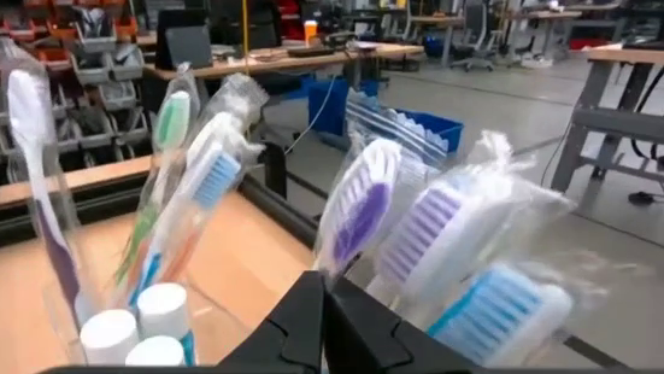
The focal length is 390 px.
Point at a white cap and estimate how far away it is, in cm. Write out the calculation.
Location: (109, 338)
Opposite edges: (80, 343), (137, 333)
Size in the image = sqrt((137 - 80)^2 + (343 - 333)^2) = 58 px
Actual size: about 2.3 cm
Distance = focal length * actual size / size in the image = 390 * 2.3 / 58 = 15.5 cm
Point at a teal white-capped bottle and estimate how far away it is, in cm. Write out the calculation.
Location: (163, 301)
Opposite edges: (141, 330), (190, 322)
Size in the image = sqrt((190 - 141)^2 + (330 - 322)^2) = 50 px
Actual size: about 2.2 cm
Distance = focal length * actual size / size in the image = 390 * 2.2 / 50 = 17.2 cm
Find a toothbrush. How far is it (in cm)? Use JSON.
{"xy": [494, 326], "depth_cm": 8.4}
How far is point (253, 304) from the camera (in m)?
0.32
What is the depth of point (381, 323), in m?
0.07
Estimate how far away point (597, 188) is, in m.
2.37
